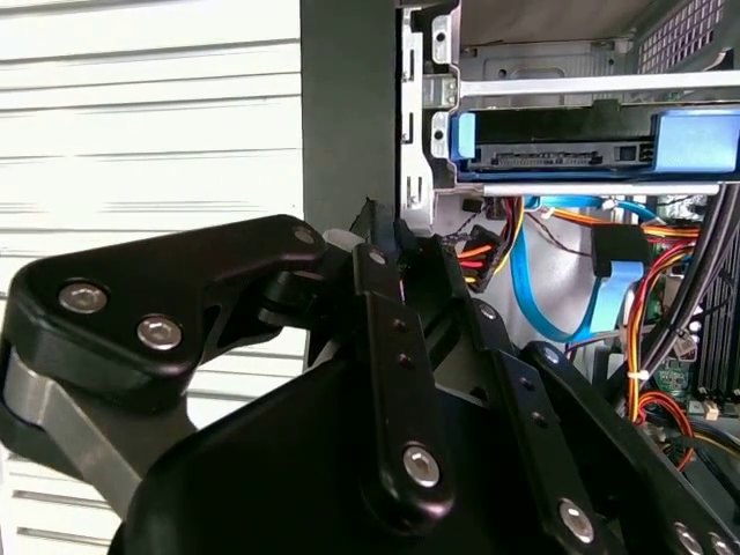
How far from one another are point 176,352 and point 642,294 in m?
0.24

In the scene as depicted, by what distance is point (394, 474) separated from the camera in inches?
2.38

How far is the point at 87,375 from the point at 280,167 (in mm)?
312

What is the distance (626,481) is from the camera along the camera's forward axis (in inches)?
3.31

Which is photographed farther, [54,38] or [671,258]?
[54,38]

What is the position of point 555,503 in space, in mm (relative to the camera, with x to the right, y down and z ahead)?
(28, 34, 67)

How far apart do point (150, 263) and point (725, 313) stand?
34.3cm

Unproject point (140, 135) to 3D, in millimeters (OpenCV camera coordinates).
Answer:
(-188, -115, 375)

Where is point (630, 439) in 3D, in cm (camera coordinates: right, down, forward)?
(5.4, 3.4, 9.3)

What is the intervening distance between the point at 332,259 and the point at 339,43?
0.09 meters

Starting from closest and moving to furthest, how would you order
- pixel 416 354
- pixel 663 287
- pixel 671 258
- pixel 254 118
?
1. pixel 416 354
2. pixel 671 258
3. pixel 663 287
4. pixel 254 118

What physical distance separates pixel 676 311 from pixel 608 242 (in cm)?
15.5

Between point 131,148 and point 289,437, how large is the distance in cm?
38.3

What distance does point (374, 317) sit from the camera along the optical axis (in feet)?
0.30

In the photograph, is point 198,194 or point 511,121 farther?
point 198,194

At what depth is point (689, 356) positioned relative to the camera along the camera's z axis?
0.30 metres

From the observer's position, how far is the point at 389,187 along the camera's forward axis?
16.9cm

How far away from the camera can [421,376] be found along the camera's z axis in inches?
3.21

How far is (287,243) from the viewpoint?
0.360 feet

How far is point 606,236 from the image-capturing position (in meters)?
0.13

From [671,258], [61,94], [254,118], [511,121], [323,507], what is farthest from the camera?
[61,94]

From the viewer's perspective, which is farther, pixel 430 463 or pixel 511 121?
pixel 511 121

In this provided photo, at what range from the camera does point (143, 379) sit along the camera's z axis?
0.207 feet
